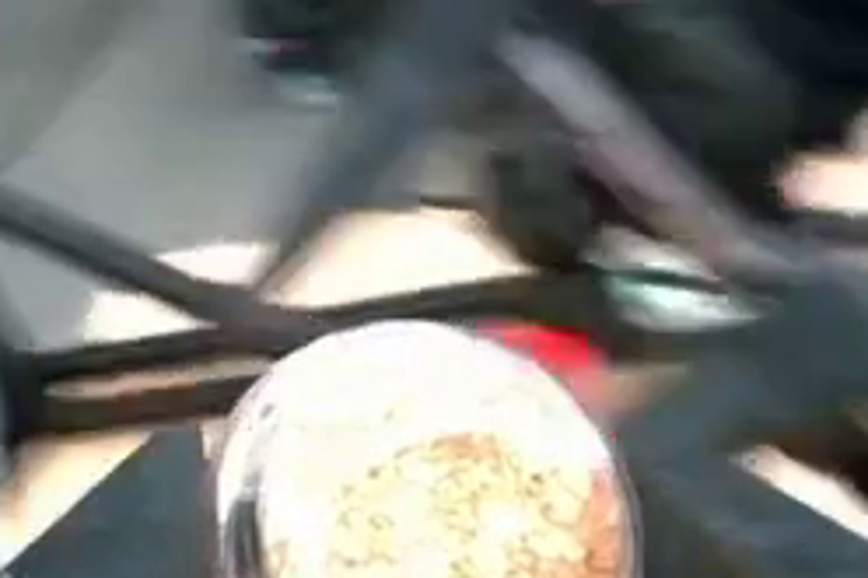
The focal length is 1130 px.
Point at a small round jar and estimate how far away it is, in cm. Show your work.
Location: (428, 562)
Opposite edges: (218, 549), (638, 549)
Apparent size = 638 − 218 = 420 px
Actual size ≈ 3.1 cm
Depth = focal length × actual size / apparent size = 1130 × 3.1 / 420 = 8.3 cm
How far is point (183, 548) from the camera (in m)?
0.08
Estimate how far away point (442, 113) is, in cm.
19.2
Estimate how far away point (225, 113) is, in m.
3.04
